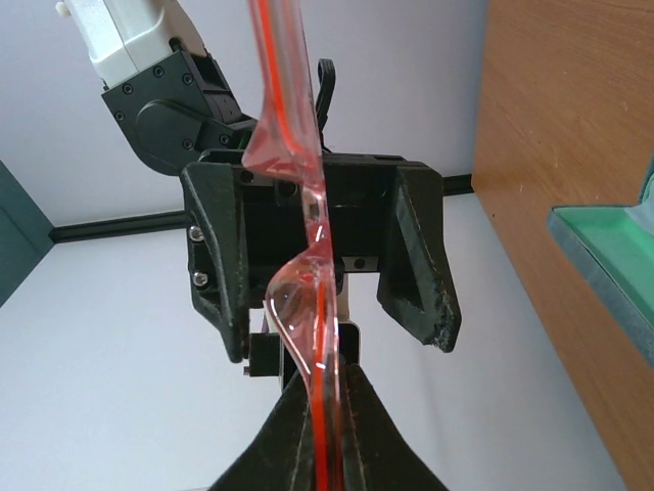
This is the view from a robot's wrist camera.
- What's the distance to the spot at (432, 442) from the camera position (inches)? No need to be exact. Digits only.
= 18
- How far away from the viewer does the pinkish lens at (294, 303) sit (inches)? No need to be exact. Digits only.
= 4
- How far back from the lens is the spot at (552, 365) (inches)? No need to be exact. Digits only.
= 20
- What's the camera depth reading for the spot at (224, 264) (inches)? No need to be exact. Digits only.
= 5
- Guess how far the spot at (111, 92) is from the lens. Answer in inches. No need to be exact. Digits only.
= 9
